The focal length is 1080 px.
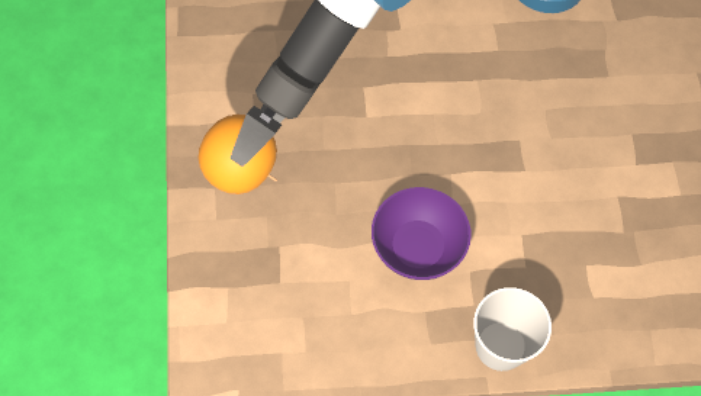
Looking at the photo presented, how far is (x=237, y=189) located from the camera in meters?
1.114

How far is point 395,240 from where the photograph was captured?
1308 millimetres

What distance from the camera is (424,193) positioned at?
1302 millimetres

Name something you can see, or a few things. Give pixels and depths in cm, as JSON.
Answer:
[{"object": "bowl", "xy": [421, 234], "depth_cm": 131.2}, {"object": "cup", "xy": [510, 328], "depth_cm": 126.5}]

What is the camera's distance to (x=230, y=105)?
1.384 metres

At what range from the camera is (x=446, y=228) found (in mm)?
1310
